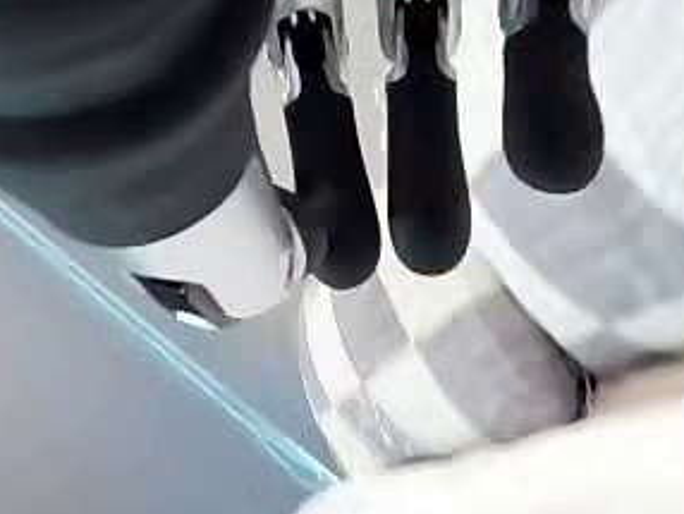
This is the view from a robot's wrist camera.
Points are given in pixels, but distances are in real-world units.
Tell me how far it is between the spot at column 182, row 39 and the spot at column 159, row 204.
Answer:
2.1 cm.
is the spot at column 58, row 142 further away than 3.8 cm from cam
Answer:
Yes.
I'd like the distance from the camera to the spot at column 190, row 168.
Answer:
8.1 cm.
